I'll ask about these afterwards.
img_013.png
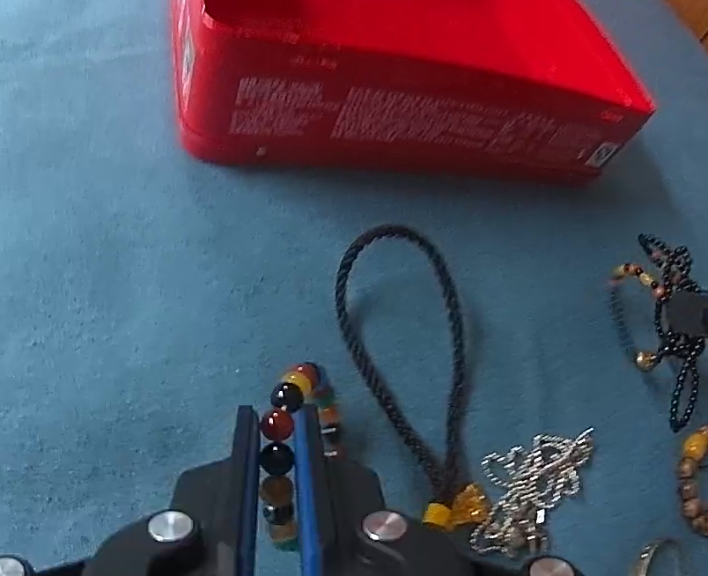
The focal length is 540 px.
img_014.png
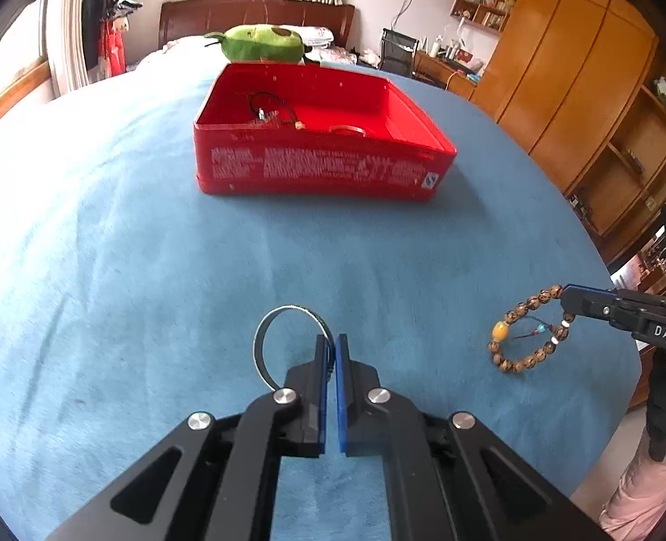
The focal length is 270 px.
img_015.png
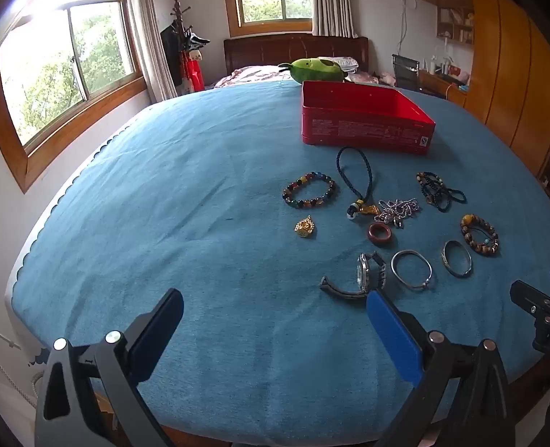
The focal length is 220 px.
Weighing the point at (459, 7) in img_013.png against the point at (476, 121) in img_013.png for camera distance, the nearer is the point at (476, 121) in img_013.png.
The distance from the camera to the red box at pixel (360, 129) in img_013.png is 22.2 cm.
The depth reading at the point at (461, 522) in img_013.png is 18.4 cm.
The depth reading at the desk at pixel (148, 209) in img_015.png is 28.8 cm.
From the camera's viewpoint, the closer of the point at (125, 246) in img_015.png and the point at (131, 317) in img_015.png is the point at (131, 317) in img_015.png.
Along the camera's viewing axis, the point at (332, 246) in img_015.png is 22.6 cm out.
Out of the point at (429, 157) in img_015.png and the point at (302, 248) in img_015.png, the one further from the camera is the point at (429, 157) in img_015.png.
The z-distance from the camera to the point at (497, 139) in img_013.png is 24.9 cm.
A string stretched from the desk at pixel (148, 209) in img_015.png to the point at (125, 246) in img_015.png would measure 6.7 cm.
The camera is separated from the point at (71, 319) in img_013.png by 16.8 cm.
